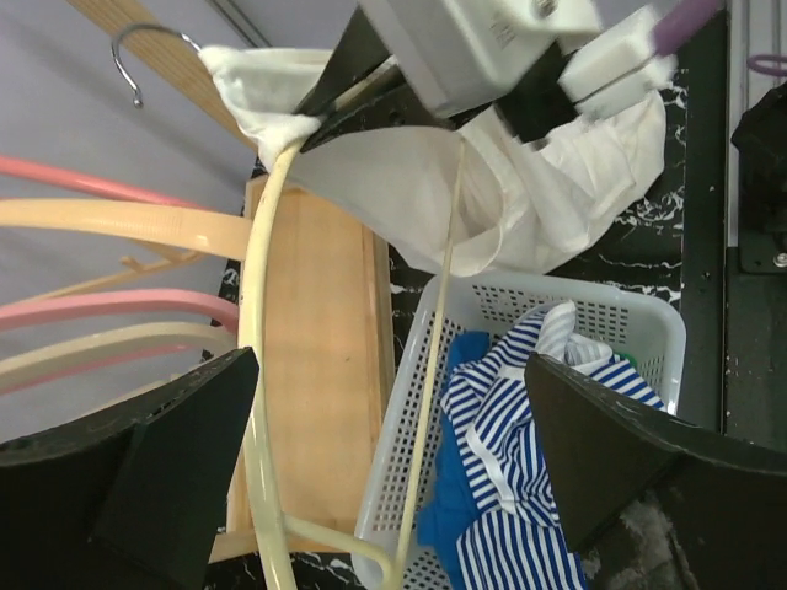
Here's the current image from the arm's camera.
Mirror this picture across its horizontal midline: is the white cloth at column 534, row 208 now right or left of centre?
right
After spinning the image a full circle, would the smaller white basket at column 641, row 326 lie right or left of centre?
right
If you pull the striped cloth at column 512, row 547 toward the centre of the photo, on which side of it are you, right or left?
left
